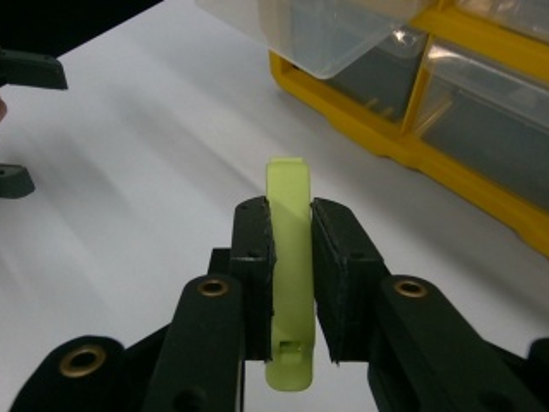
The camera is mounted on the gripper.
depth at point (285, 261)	8.9 cm
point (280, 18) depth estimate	17.9 cm
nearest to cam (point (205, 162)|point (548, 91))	point (548, 91)
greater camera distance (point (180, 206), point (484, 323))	point (180, 206)
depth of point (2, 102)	27.2 cm
